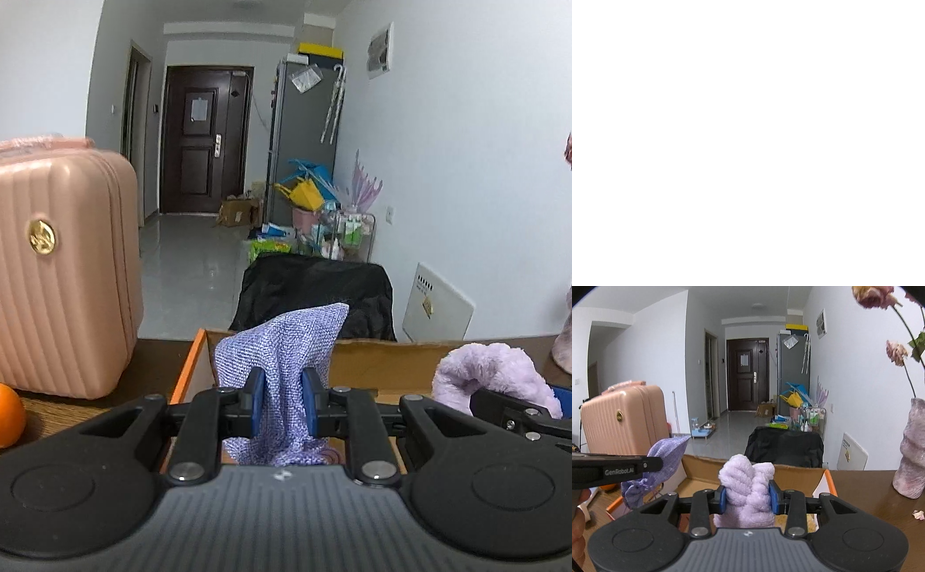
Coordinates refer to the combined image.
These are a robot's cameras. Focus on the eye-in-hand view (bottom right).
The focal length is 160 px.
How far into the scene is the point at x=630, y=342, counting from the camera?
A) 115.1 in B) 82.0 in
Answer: B) 82.0 in
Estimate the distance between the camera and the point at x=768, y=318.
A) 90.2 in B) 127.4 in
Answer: B) 127.4 in
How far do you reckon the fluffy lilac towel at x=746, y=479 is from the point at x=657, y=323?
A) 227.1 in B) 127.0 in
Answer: B) 127.0 in
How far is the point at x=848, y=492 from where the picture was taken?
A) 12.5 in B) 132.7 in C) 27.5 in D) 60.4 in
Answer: A) 12.5 in
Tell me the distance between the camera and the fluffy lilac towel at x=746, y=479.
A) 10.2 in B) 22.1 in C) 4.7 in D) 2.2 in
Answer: C) 4.7 in
